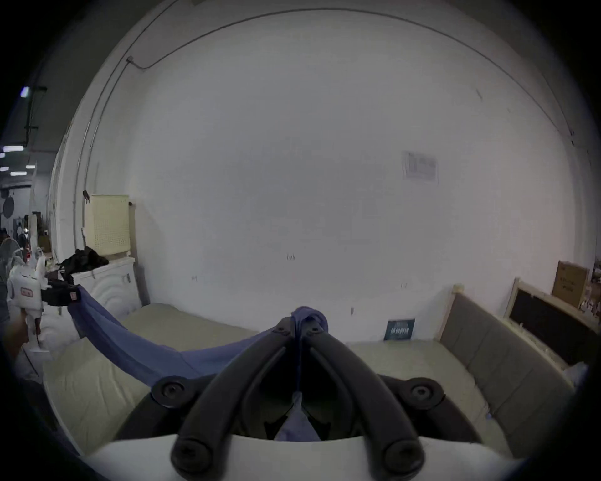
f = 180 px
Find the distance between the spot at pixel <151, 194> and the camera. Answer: Roughly 992 mm
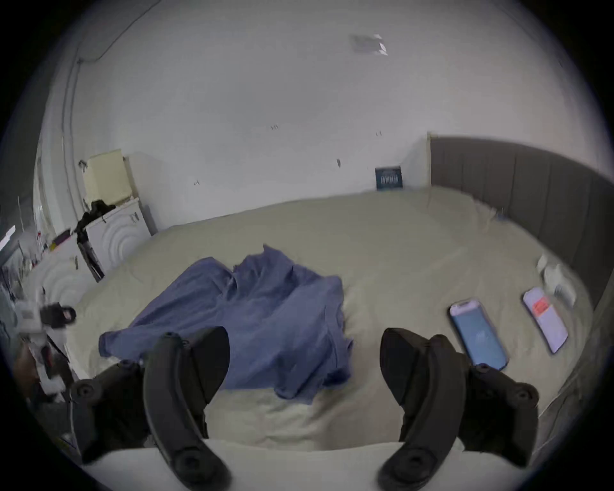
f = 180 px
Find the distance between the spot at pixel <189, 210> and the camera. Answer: Roughly 1194 mm
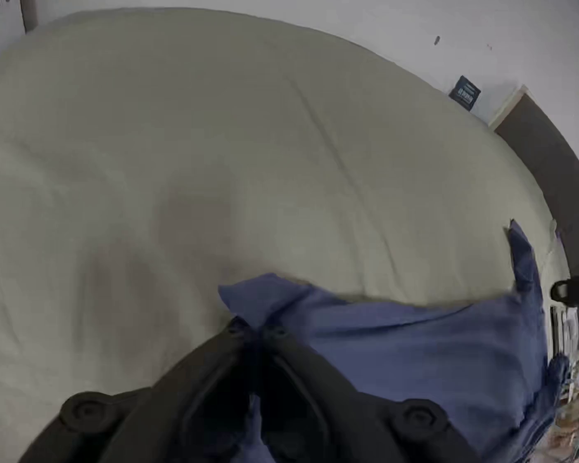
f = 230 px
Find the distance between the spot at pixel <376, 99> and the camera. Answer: Roughly 349 mm
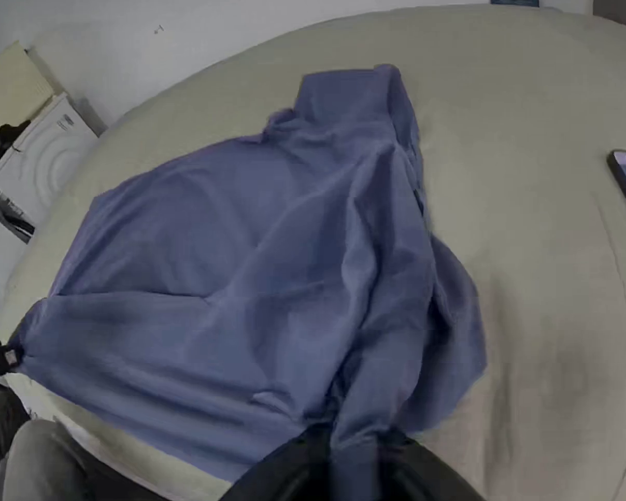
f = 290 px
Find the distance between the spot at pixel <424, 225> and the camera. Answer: Roughly 185 mm
